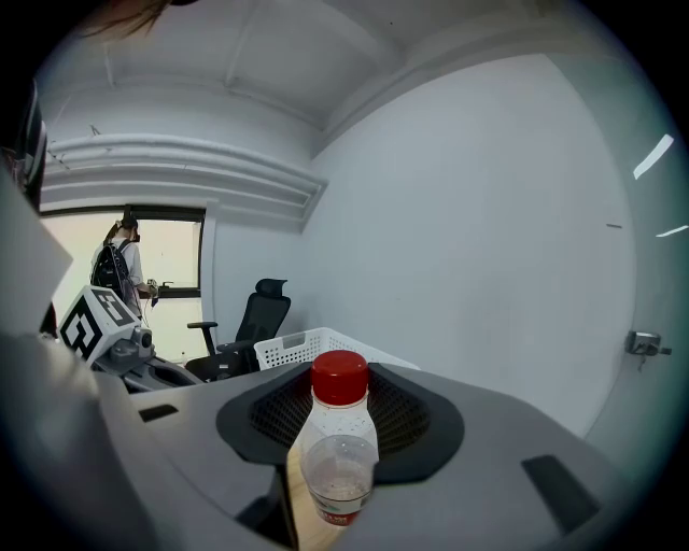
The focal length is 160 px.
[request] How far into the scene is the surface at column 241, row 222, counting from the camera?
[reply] 143.0 cm
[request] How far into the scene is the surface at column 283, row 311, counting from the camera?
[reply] 120.6 cm
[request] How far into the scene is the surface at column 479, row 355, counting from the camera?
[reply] 57.0 cm
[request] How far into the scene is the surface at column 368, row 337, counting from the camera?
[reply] 106.8 cm
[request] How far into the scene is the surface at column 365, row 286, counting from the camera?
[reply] 109.9 cm
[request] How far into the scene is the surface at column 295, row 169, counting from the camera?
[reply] 125.1 cm
